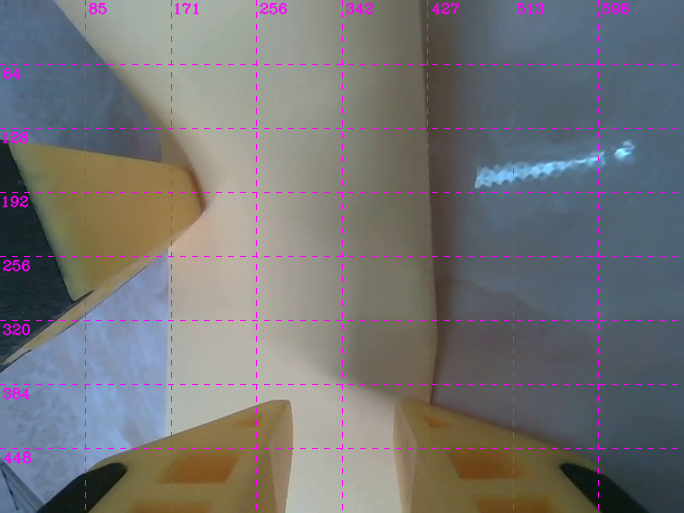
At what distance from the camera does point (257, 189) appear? I'd estimate 3.9 inches.
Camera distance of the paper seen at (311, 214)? I'd estimate 3.6 inches.
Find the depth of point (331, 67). 3.1 inches from the camera.
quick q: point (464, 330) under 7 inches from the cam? yep
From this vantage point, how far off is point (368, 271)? Its depth is about 3.4 inches.
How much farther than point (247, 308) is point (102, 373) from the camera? 3.7 inches, approximately.
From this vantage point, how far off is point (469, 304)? Approximately 3.0 inches.
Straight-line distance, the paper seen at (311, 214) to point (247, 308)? They're about 1.5 inches apart.
